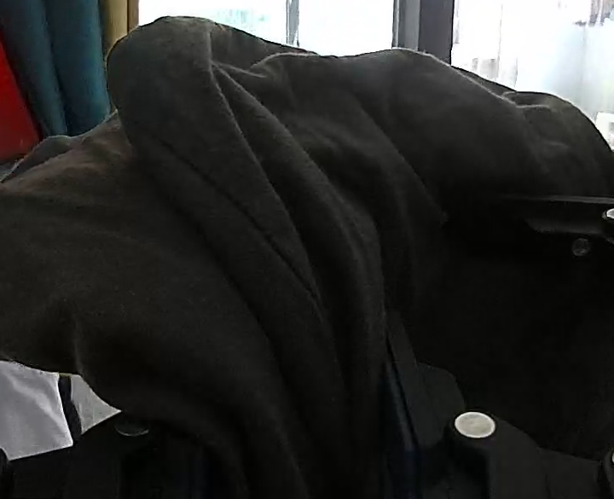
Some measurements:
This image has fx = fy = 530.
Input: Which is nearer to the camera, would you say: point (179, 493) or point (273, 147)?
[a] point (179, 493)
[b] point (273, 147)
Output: [a] point (179, 493)
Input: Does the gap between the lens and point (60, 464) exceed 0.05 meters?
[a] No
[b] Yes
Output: [b] Yes
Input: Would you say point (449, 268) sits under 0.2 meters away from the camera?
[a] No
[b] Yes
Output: [b] Yes
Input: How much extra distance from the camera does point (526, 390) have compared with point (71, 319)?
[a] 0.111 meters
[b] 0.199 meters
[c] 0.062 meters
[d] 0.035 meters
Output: [d] 0.035 meters
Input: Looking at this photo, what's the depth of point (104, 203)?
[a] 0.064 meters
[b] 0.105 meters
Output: [b] 0.105 meters
